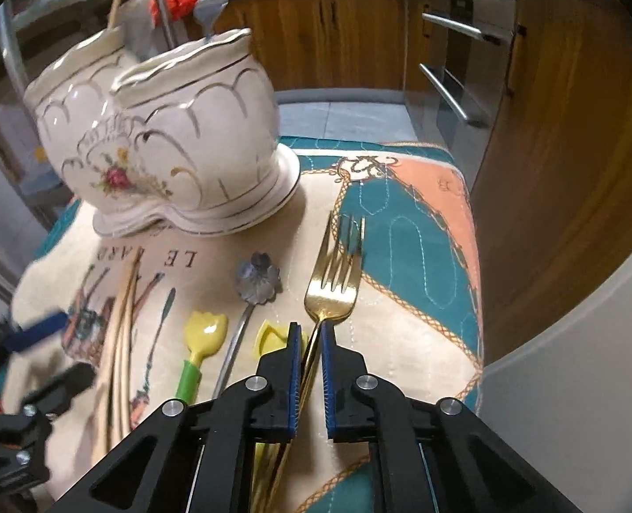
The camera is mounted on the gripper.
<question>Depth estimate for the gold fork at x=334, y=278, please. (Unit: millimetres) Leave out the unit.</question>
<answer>149</answer>
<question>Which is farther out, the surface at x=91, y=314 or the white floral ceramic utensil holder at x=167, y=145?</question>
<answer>surface at x=91, y=314</answer>
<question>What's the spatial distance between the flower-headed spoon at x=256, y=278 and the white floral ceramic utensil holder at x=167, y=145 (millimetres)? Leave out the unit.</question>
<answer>83</answer>
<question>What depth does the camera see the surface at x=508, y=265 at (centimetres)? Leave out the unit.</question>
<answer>40.6</answer>
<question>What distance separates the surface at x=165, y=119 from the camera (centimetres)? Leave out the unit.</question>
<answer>9.5</answer>
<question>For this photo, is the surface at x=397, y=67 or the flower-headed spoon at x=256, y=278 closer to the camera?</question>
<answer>flower-headed spoon at x=256, y=278</answer>
